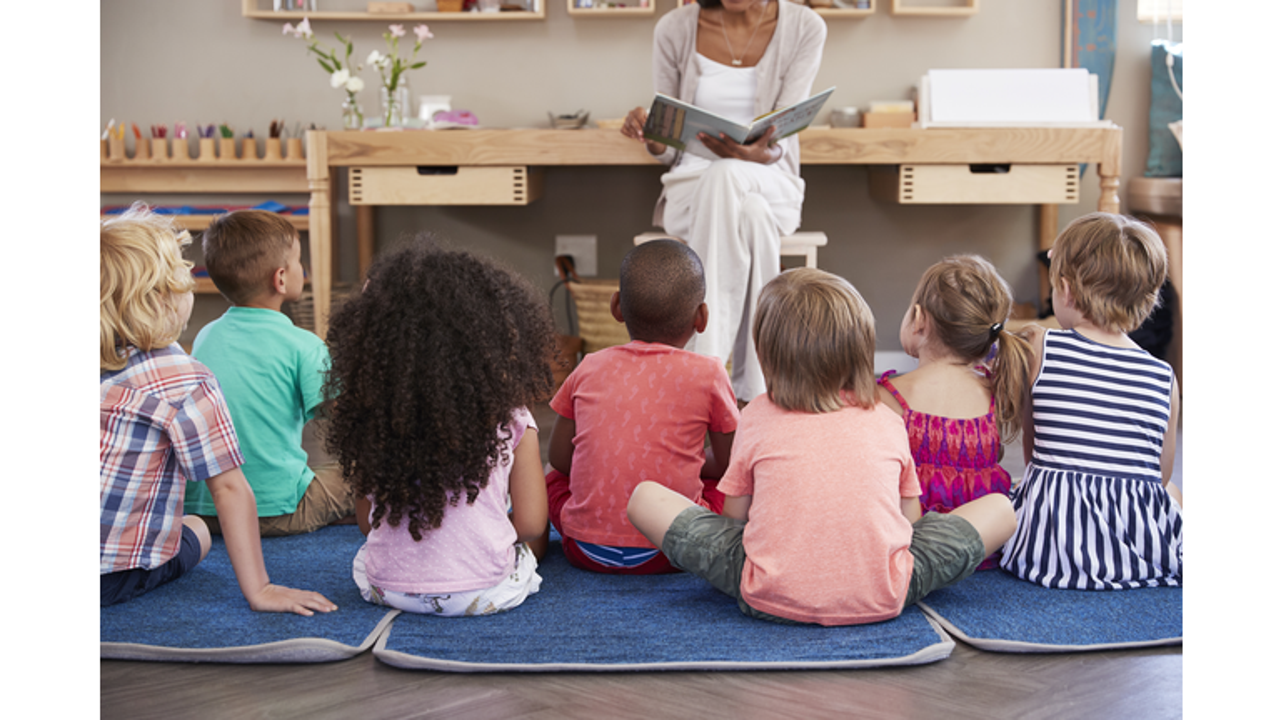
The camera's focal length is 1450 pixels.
> Based on this photo, what's the distance between the blue mat at pixel (x=644, y=634) and the blonde boy at pixel (x=165, y=429)?
Around 0.77 m.
> Based on this photo, what's the distance between the wooden desk at pixel (x=634, y=154) and the open book at pixel (x=701, y=120)?
Around 0.48 m.
> Actual length of the wooden desk, please.
Around 2.07 m.
> Give the true size of the blue mat at pixel (x=644, y=634) along its longest axis.
Around 0.84 m.
